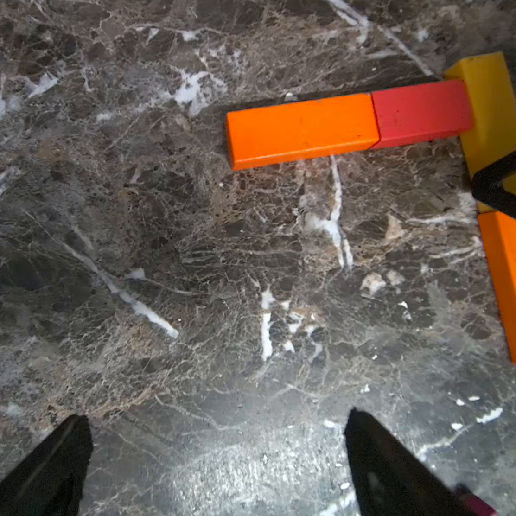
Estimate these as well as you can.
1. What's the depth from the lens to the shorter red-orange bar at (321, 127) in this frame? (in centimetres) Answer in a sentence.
The depth of the shorter red-orange bar at (321, 127) is 18.5 centimetres.
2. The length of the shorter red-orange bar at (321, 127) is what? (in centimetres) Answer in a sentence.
Judging from the image, the shorter red-orange bar at (321, 127) is about 9.0 centimetres long.
